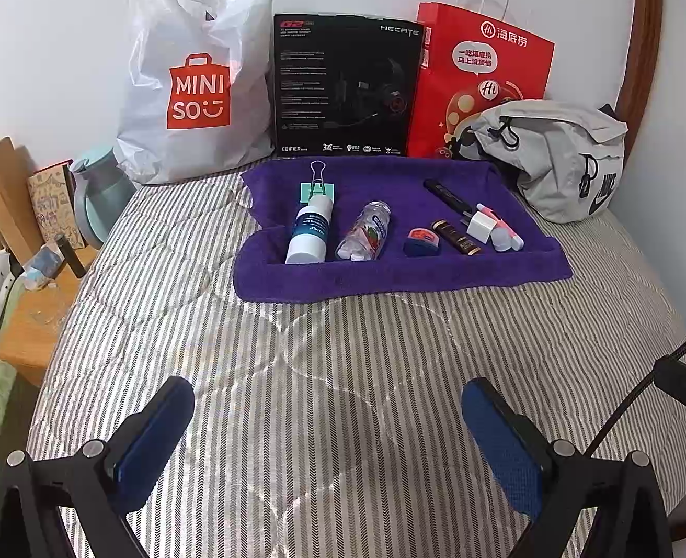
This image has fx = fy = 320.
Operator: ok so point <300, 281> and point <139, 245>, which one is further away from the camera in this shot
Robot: Point <139, 245>.
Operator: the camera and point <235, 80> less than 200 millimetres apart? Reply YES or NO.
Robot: NO.
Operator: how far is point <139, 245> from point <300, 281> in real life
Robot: About 226 millimetres.
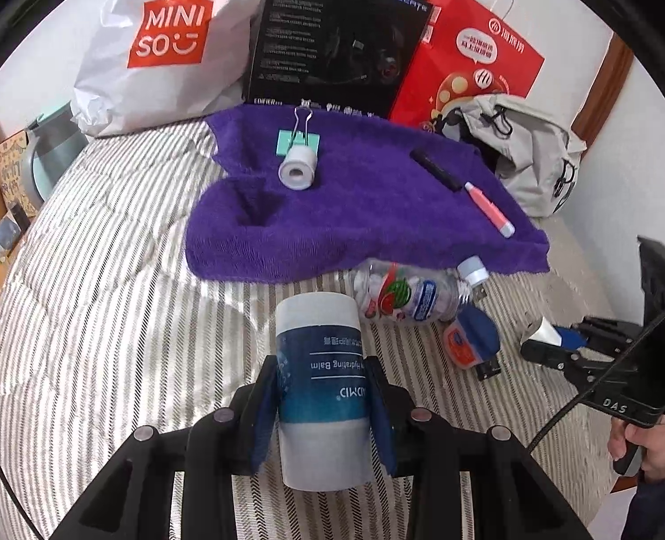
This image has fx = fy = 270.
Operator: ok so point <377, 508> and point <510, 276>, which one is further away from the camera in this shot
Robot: Point <510, 276>.
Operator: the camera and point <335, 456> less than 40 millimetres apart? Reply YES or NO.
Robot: NO.
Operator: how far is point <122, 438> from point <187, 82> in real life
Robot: About 336 millimetres.
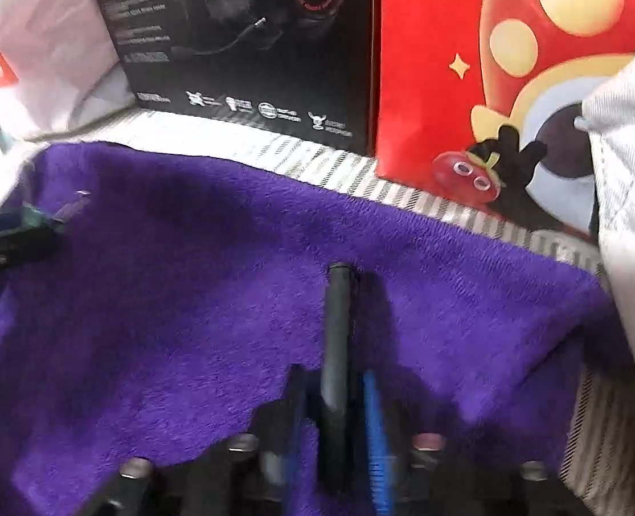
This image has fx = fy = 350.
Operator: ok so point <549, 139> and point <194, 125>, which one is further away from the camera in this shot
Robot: Point <194, 125>.
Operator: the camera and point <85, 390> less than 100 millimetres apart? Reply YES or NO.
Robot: NO.
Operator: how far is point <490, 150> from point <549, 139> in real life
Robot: About 27 millimetres.
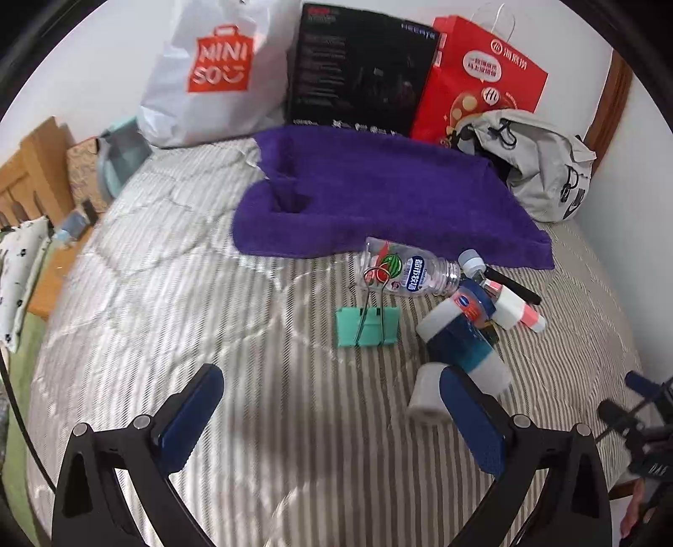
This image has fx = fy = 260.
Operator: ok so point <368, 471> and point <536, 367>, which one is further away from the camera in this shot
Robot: Point <536, 367>.
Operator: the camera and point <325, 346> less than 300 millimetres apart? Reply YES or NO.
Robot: YES.
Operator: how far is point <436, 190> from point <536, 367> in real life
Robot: About 248 millimetres.
